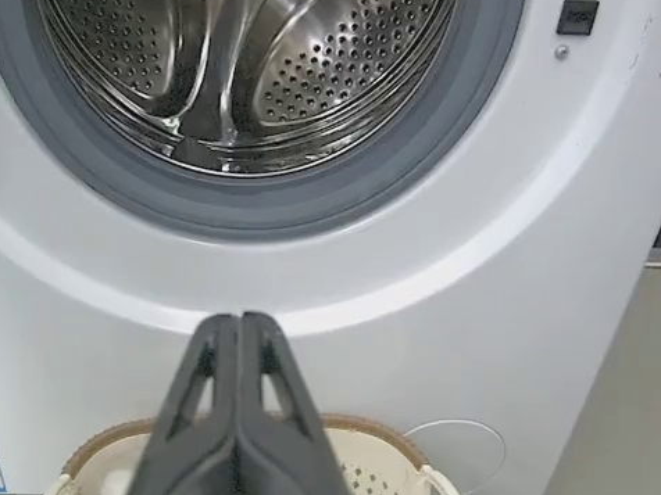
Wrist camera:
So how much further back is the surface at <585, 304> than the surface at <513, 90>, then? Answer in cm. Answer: 7 cm
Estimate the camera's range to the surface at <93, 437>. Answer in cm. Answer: 52 cm
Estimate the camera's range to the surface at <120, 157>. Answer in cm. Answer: 48 cm
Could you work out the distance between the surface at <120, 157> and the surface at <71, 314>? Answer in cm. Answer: 13 cm
